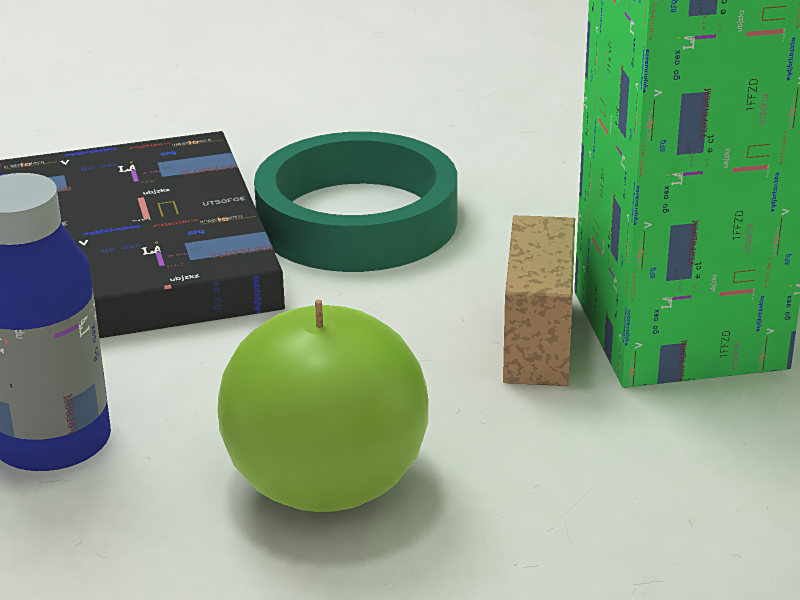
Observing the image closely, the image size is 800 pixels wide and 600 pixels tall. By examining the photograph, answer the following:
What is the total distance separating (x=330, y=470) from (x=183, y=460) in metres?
0.09

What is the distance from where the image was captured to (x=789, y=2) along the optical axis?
0.59 m

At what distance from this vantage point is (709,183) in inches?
24.44

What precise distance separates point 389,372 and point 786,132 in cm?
17.8

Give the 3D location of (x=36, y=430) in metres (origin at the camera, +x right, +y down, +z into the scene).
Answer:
(-0.136, 0.049, 0.614)

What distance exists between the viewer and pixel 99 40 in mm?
979

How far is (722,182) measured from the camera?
622 millimetres

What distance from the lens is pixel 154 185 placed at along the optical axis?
0.78m

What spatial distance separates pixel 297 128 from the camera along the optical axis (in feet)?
2.87

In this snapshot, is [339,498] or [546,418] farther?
[546,418]

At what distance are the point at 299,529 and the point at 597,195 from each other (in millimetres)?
189

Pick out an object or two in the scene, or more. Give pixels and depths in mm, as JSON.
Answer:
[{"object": "box", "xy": [539, 301], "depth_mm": 646}]

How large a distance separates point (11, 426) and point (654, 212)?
25.5cm

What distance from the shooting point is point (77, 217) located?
750 mm

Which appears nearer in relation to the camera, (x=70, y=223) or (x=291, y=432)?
(x=291, y=432)

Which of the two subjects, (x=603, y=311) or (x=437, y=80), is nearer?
(x=603, y=311)

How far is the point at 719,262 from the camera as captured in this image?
0.64m

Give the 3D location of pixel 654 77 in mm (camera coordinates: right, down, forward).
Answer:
(92, -80, 593)
